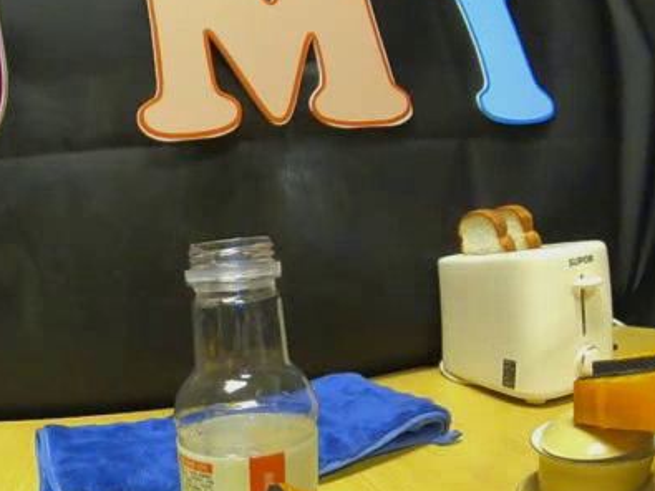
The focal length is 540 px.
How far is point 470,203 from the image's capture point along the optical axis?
682 millimetres

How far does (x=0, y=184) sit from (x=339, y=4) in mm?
492

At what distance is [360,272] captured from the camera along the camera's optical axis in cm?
62.7

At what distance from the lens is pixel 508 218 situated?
0.592 metres

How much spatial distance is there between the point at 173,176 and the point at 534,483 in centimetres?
47.9

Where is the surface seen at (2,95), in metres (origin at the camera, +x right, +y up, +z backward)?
(-0.343, 0.198, -0.485)

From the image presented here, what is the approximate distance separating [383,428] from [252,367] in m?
0.226

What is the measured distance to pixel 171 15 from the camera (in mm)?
560

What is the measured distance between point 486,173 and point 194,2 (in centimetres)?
44.1

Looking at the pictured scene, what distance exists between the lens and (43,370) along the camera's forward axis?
1.660 feet

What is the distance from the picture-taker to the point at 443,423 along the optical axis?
0.423m

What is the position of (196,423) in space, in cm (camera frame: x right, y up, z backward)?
(-4.9, -8.1, -19.8)

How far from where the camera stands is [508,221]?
23.20 inches

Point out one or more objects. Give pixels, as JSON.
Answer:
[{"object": "teacup", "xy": [582, 478]}]

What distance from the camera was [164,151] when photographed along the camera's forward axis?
557mm

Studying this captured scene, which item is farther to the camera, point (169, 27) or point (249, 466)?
point (169, 27)

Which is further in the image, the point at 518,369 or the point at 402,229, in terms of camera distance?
the point at 402,229

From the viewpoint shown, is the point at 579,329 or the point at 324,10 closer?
the point at 579,329
